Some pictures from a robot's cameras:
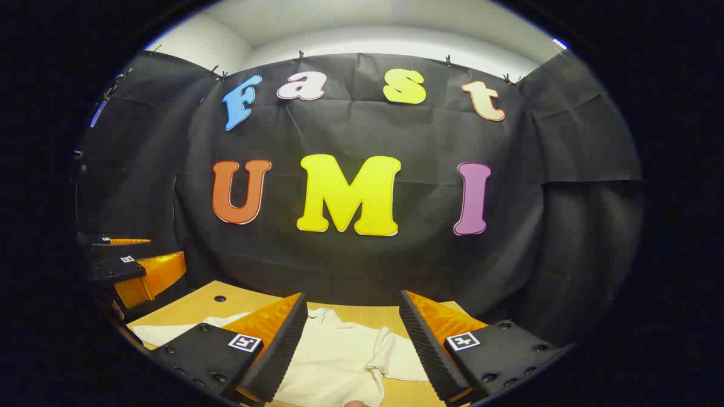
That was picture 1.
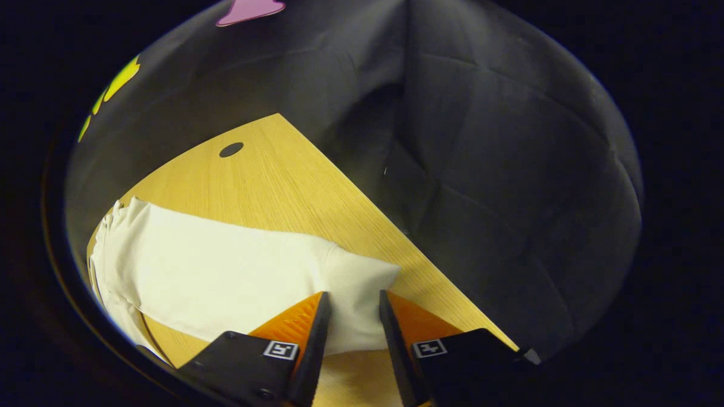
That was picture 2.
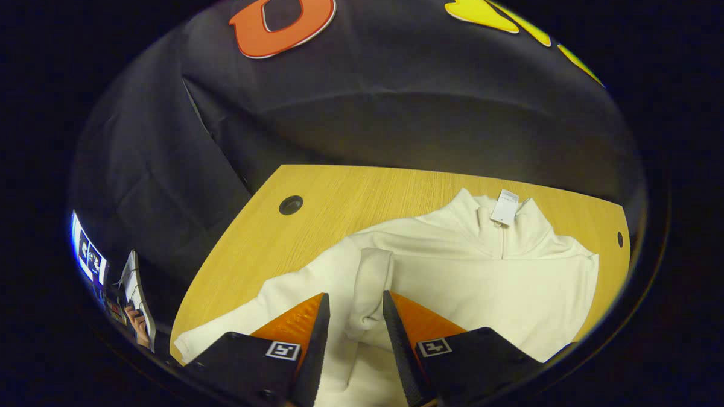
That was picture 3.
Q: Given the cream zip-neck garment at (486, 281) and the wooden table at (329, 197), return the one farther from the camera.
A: wooden table
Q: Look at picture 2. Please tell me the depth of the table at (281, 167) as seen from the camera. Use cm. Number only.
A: 23.9
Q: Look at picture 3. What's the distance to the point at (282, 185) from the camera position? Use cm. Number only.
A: 44.1
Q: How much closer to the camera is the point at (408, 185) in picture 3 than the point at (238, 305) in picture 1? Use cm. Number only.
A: 17.8
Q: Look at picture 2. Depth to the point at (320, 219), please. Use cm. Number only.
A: 18.2
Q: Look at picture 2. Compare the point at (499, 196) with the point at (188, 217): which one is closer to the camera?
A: point at (188, 217)
